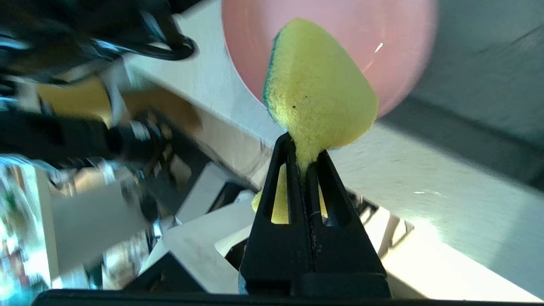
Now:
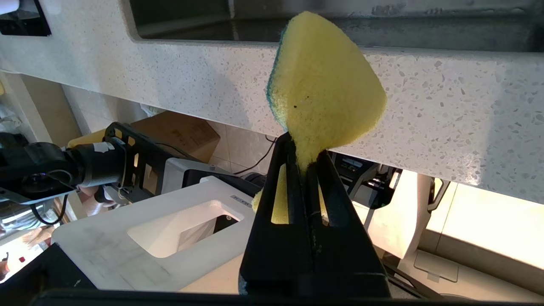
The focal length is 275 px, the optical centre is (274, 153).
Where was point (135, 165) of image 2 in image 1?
[165, 157]
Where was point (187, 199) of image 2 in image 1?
[242, 217]
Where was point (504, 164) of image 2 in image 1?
out of view
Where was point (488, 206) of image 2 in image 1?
[430, 257]
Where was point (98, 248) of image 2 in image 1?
[204, 263]
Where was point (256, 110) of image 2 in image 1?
[342, 164]
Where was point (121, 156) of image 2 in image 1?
[155, 144]
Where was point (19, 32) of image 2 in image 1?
out of view
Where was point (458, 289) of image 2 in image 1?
out of view
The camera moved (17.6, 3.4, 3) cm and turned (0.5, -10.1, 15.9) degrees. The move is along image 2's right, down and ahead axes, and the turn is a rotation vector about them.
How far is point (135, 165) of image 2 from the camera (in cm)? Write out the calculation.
Match in image 1: (165, 157)
Lens distortion: small
With the camera's turn undone = (165, 157) rotated by (-0.5, 10.1, -15.9) degrees = (223, 181)
Shift in x = 223 - 135 = 88 px
Pixels from centre = 223 - 274 = -51 px
Depth = (focal length * move right - pixels from centre * move ahead) / shift = (275 * 17.6 - (-51) * 3) / 88 = (4840 - (-153)) / 88 = 4993 / 88 = 56.7 cm
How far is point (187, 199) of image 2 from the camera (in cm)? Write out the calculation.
Match in image 1: (242, 217)
Lens distortion: small
With the camera's turn undone = (242, 217) rotated by (-0.5, 10.1, -15.9) degrees = (309, 219)
Shift in x = 309 - 187 = 122 px
Pixels from centre = 309 - 274 = 35 px
Depth = (focal length * move right - pixels from centre * move ahead) / shift = (275 * 17.6 - 35 * 3) / 122 = (4840 - 105) / 122 = 4735 / 122 = 38.8 cm
